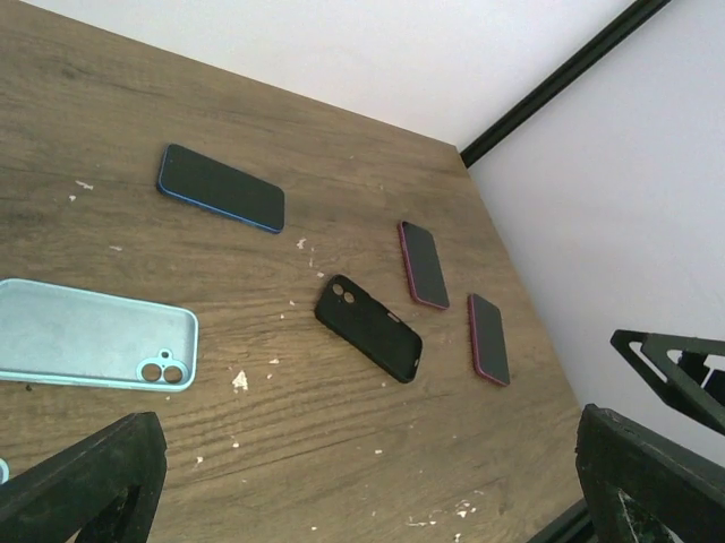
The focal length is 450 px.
<question>The light blue phone case at pixel column 64, row 334 would linger in the frame longest under a pan in which direction, right or left?</question>
<answer>left</answer>
<question>Hit the light blue phone case at pixel column 64, row 334 from its left side, as seen in the image: would it move toward the picture's middle?</question>
<answer>yes</answer>
